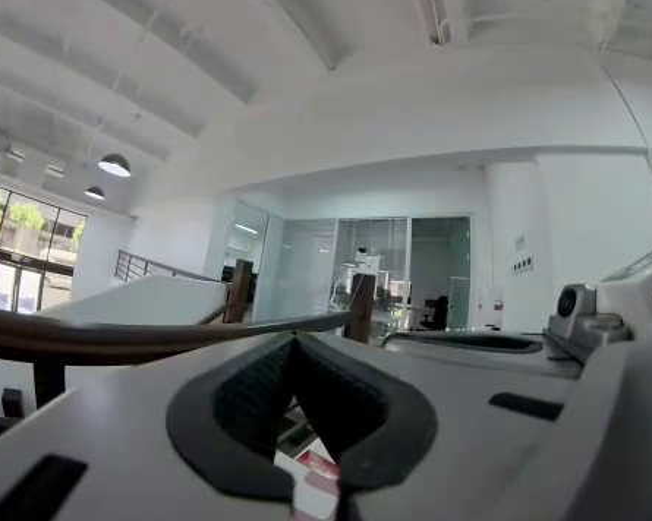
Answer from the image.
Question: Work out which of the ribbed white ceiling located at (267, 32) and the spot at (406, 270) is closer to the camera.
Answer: ribbed white ceiling located at (267, 32)

